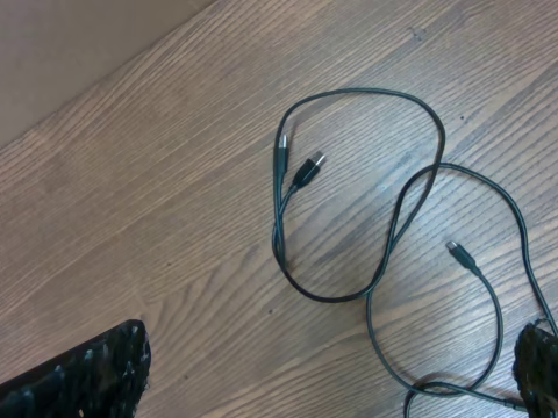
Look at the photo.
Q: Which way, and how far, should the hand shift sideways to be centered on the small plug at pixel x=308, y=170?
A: Left by 2.8 centimetres
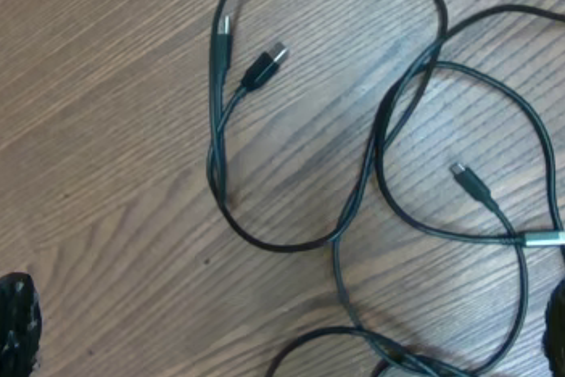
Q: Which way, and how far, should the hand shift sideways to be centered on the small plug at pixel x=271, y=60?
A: Left by 2.0 centimetres
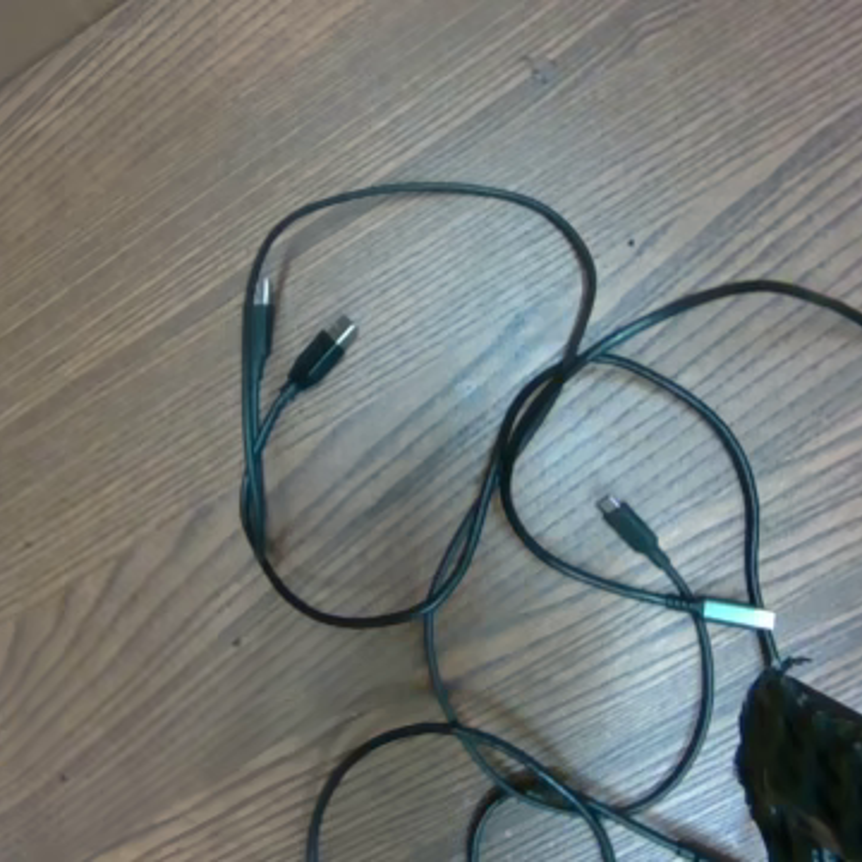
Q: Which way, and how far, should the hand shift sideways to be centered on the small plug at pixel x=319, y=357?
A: Left by 2.6 centimetres
